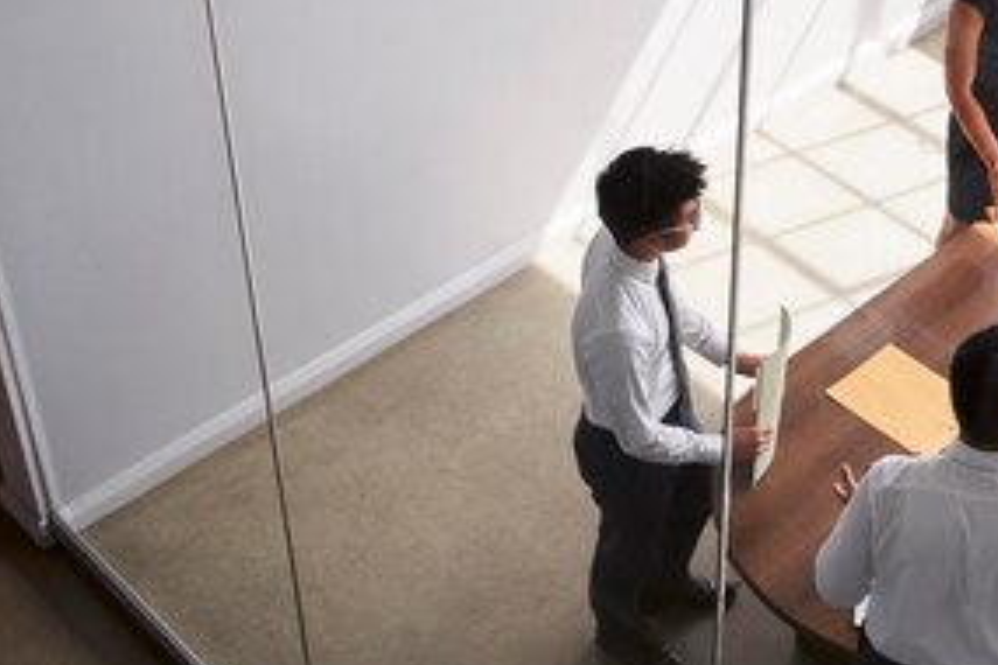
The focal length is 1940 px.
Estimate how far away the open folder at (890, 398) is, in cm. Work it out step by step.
Edge pixels: (854, 367), (955, 435)
Physical span ≈ 19.0 cm
Span in the image = √((955 − 854)² + (435 − 367)²) = 122 px
Distance from the camera = focal length × physical span / span in the image = 1940 × 19.0 / 122 = 302.1 cm
